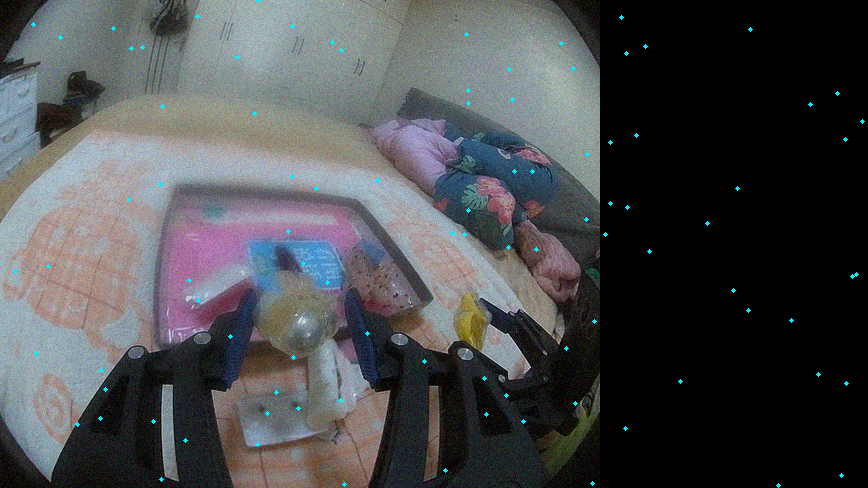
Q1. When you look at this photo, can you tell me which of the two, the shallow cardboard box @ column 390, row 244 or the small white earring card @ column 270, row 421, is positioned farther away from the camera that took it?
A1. The shallow cardboard box

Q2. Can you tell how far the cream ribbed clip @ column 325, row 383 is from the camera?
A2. 140 mm

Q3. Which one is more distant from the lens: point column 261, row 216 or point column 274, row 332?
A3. Point column 261, row 216

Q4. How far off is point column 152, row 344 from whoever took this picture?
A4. 151 mm

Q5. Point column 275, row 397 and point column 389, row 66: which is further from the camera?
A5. Point column 389, row 66

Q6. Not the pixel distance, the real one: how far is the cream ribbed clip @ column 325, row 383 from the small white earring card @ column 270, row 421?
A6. 50 mm

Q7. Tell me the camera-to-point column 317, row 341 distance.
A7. 91 mm

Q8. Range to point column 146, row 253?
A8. 220 mm

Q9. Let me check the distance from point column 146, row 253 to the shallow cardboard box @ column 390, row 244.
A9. 328 mm

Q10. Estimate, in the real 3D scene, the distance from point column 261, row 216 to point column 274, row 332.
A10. 254 mm

